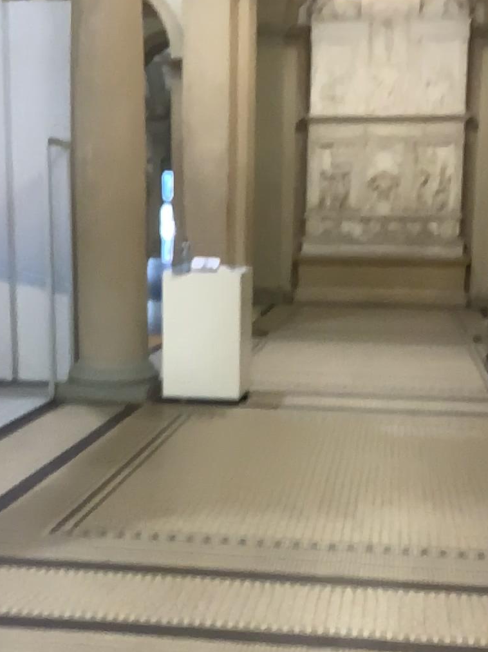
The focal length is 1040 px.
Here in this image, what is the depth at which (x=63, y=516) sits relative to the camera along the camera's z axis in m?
4.86

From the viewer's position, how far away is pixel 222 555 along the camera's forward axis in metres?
4.38

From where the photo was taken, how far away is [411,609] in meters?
3.81

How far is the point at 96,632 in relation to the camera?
3.56m

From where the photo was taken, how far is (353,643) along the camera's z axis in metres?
3.49

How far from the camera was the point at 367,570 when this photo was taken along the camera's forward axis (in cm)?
422

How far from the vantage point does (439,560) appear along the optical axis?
4.30 metres

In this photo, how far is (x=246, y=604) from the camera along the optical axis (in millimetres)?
3852
